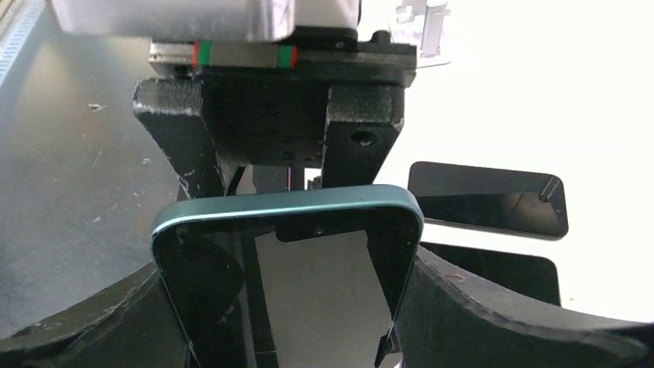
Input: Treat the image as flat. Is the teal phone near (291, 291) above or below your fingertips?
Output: below
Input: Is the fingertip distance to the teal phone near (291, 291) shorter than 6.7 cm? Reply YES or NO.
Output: YES
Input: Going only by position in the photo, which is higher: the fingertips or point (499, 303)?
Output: the fingertips
